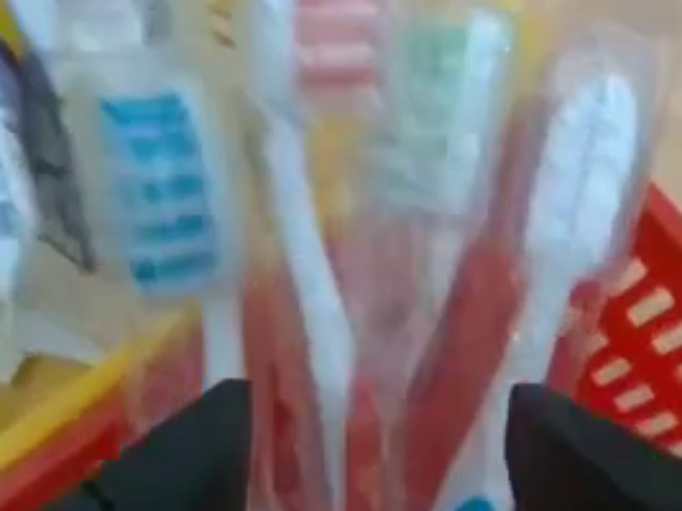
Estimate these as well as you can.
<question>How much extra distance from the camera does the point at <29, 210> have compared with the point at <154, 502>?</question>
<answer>71 mm</answer>
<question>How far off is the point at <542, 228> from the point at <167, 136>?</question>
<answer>59 mm</answer>
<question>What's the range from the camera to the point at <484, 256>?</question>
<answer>128 mm</answer>
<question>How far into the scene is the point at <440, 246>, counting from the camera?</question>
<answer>125 mm</answer>
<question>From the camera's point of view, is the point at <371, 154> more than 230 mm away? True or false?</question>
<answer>false</answer>
